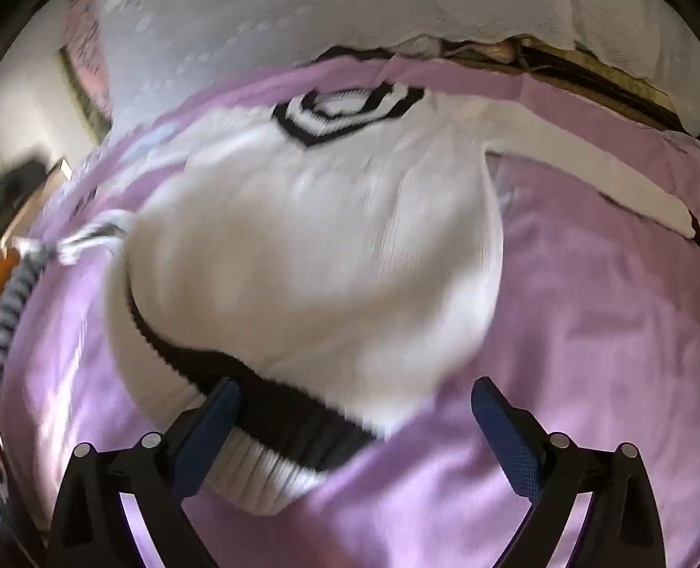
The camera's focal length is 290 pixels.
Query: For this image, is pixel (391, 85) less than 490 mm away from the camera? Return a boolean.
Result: True
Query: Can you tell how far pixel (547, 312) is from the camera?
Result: 13.5 cm.
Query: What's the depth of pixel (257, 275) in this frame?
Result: 17.4 cm.
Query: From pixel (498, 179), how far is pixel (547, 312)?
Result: 13.1 cm.
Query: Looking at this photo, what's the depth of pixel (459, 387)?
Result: 12.1 cm.
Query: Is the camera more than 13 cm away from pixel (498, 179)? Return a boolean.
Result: True
